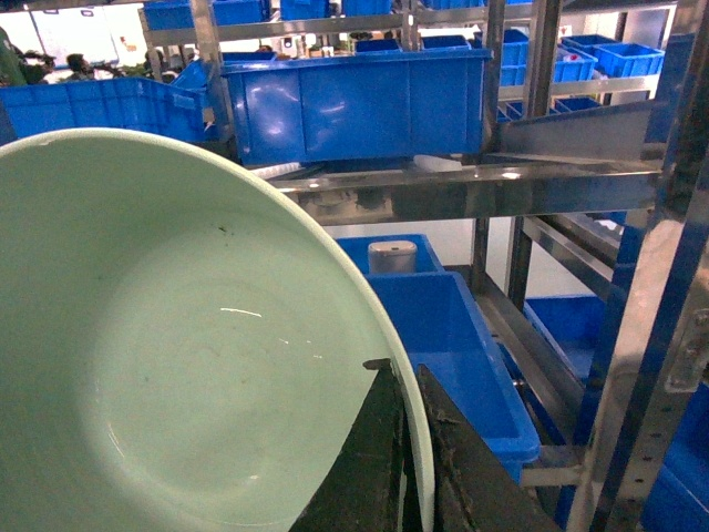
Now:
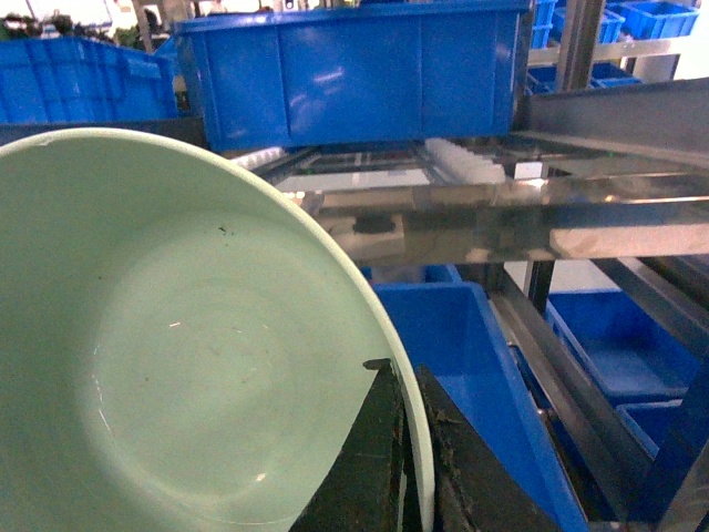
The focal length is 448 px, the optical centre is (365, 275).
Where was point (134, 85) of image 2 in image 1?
[175, 115]
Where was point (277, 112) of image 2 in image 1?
[297, 135]
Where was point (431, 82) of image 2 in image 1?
[418, 112]
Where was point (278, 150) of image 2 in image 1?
[296, 164]
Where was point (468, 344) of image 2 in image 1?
[450, 322]
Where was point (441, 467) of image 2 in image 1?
on the gripper
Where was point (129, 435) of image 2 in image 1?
moved
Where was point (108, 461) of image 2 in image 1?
moved
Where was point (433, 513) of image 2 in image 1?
on the gripper
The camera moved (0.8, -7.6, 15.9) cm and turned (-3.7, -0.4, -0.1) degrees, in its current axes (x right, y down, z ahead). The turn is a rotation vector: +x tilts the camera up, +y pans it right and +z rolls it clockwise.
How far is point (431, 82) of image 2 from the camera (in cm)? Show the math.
In image 1: (418, 112)
Lens distortion: small
Without the rotation = (418, 112) rotated by (3.7, 0.4, 0.1) degrees = (423, 78)
Disparity in x = 423 - 431 = -8 px, too small to triangulate
Depth by eye ≈ 65.4 cm
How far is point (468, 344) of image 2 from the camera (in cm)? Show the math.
In image 1: (450, 322)
Lens distortion: small
Without the rotation = (450, 322) rotated by (3.7, 0.4, 0.1) degrees = (453, 293)
Disparity in y = 293 - 344 = -51 px
Pixels from centre = 293 - 275 = 18 px
Depth = (focal length * move down - pixels from centre * move ahead) / disparity = (448 * (-7.6) - 18 * 15.9) / (-51) = (-3404.8 - 286.2) / (-51) = -3691 / (-51) = 72.4 cm
